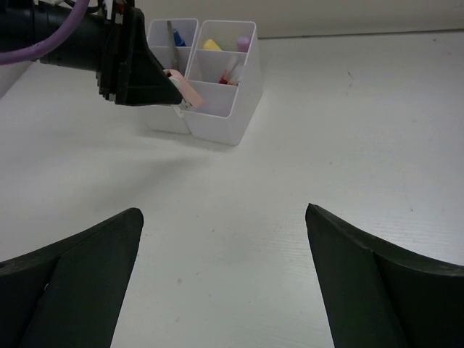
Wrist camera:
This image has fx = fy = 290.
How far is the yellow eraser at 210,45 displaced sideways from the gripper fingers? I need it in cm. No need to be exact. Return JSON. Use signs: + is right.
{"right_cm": -3}
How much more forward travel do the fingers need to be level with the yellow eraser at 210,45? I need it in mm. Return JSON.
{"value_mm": 383}
